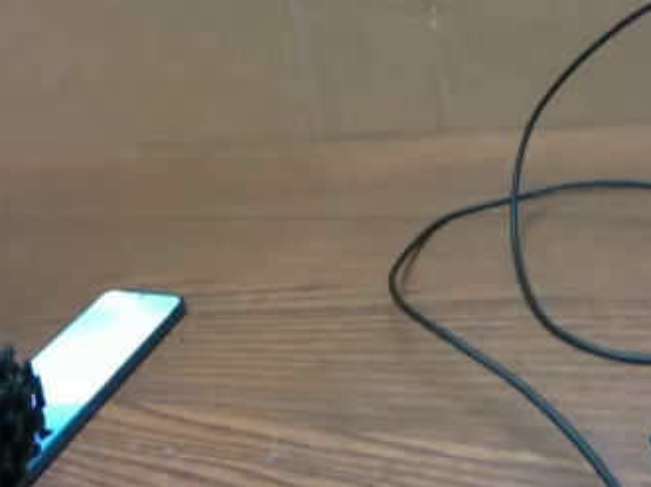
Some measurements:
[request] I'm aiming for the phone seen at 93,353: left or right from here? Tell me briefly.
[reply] Left, judging by the image.
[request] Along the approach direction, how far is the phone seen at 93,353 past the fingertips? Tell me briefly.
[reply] 250 millimeters along the approach axis.
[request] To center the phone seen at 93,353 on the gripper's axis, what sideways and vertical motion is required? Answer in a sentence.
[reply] Shift 178 millimeters left and 212 millimeters down.
